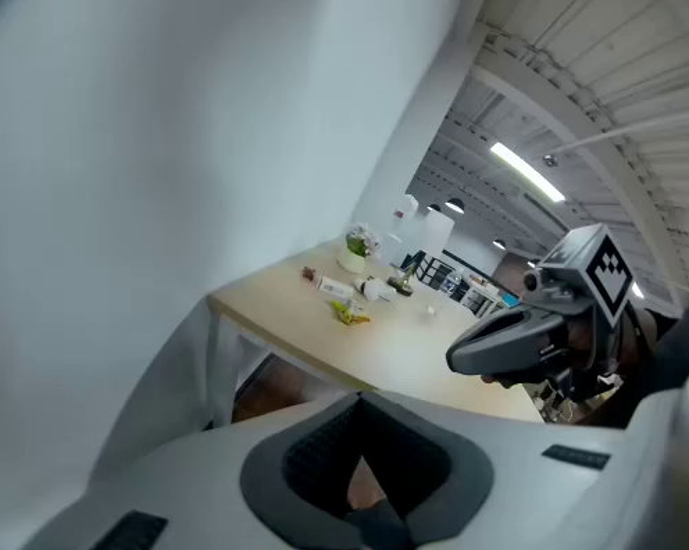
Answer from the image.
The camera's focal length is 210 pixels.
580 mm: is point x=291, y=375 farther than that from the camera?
yes
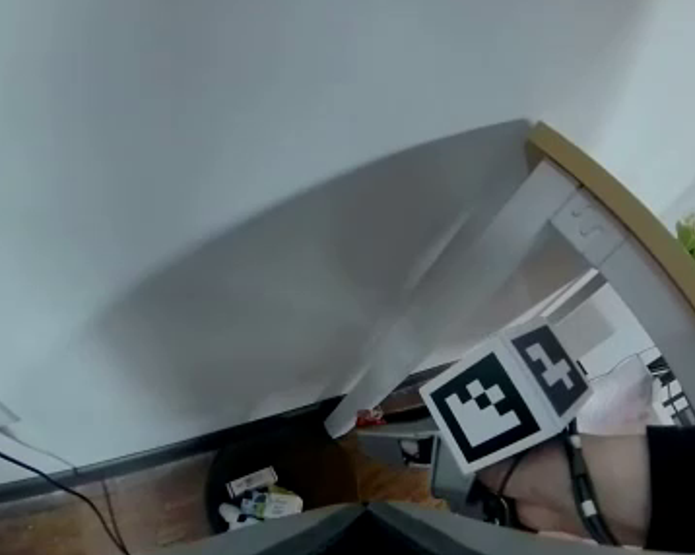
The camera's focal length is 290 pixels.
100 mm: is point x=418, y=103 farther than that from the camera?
yes
